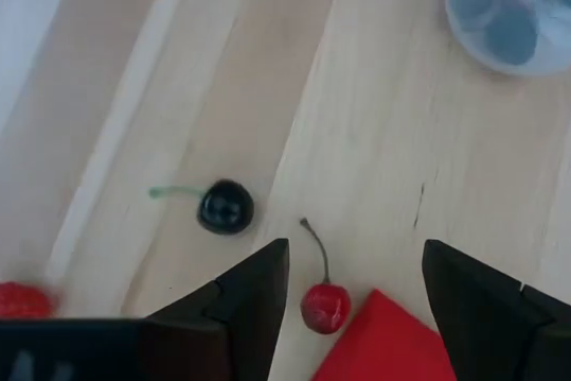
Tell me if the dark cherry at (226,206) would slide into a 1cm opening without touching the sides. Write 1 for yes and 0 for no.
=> 0
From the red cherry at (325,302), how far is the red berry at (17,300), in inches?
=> Best guess: 5.4in.
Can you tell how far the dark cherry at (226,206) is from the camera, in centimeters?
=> About 14.7cm.
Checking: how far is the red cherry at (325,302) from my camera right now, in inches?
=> That's 5.7in.
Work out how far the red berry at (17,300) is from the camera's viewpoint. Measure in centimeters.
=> Roughly 15.1cm from the viewpoint.
